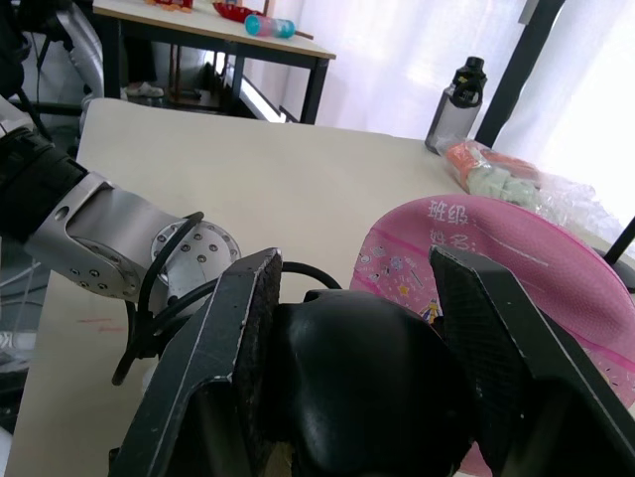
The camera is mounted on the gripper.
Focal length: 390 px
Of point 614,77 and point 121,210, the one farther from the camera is point 614,77.
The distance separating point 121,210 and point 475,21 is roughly one hundred thirteen centimetres.
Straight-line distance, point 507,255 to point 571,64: eighty-two centimetres.
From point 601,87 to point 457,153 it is thirty-six centimetres.
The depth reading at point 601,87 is seventy-seven centimetres.
